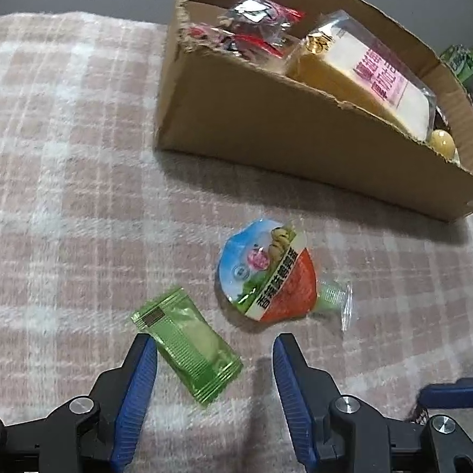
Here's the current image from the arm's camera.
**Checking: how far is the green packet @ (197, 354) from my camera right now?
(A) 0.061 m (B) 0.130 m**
B

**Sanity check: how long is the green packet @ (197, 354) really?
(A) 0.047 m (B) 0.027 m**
A

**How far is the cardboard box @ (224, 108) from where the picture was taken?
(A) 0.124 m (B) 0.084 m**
A

